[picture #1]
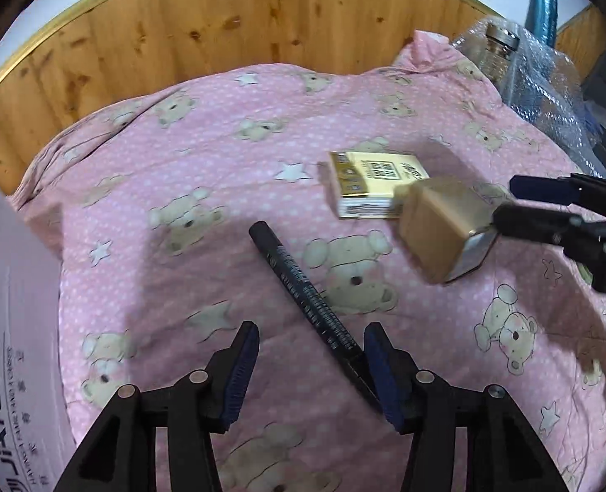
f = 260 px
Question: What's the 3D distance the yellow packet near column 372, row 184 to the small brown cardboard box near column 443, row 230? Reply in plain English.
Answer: The real-world distance between the yellow packet near column 372, row 184 and the small brown cardboard box near column 443, row 230 is approximately 5.8 centimetres.

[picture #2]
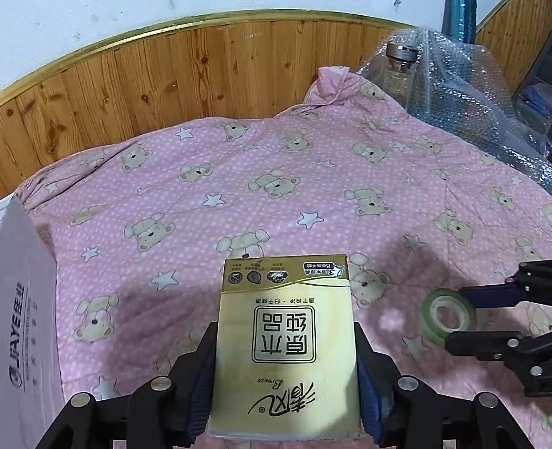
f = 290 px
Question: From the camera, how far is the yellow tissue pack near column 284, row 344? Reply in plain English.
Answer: The yellow tissue pack near column 284, row 344 lies at roughly 9.4 centimetres from the camera.

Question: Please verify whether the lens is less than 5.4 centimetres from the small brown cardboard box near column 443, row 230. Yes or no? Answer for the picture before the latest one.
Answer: No.

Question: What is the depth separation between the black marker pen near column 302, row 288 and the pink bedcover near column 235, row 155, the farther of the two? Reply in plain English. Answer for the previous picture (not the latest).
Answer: The pink bedcover near column 235, row 155 sits deeper in the scene than the black marker pen near column 302, row 288, by 7.8 centimetres.

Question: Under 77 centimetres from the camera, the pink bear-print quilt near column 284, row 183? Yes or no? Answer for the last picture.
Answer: Yes.

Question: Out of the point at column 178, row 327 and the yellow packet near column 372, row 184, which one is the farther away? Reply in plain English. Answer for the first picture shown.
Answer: Looking at the point at column 178, row 327 and the yellow packet near column 372, row 184, the one further back is the yellow packet near column 372, row 184.

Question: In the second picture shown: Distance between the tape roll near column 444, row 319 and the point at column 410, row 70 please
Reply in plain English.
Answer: The tape roll near column 444, row 319 and the point at column 410, row 70 are 54.7 centimetres apart.

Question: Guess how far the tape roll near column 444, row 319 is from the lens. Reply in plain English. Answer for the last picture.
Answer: As far as I can tell, the tape roll near column 444, row 319 is 17.2 centimetres from the camera.

